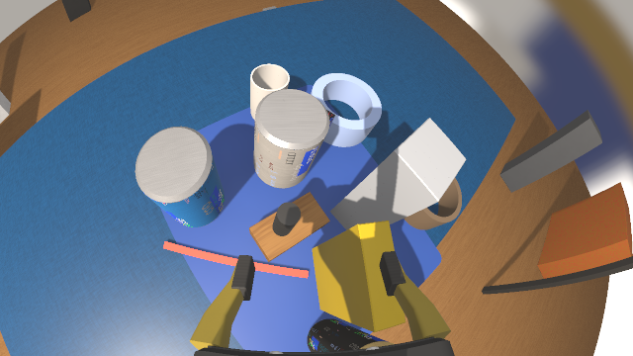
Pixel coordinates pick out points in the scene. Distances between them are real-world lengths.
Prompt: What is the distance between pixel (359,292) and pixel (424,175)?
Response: Approx. 9.7 centimetres.

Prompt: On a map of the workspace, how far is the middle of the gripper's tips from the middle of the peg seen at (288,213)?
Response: Approx. 4.7 centimetres.

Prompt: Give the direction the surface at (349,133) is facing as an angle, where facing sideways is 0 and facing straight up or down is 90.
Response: Approx. 1 degree.

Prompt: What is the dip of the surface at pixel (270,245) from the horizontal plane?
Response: Approx. 0 degrees.

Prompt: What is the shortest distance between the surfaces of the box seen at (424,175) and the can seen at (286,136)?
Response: Approx. 5.4 centimetres.

